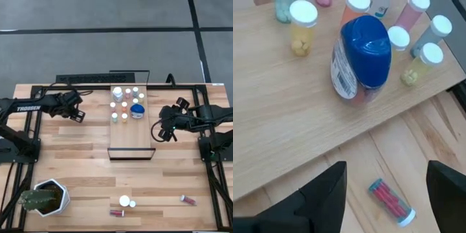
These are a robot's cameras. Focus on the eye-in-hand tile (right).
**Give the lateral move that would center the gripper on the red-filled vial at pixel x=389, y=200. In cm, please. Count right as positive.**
+1.9

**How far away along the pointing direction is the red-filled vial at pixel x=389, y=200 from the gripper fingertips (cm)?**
15.0

